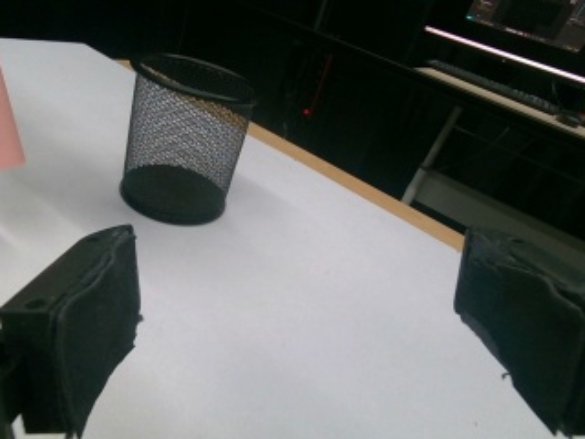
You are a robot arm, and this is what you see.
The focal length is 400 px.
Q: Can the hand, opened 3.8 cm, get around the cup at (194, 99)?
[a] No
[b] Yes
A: [a] No
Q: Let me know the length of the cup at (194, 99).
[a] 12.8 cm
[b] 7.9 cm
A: [a] 12.8 cm
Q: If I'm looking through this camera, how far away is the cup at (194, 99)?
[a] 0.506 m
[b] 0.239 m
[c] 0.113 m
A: [b] 0.239 m
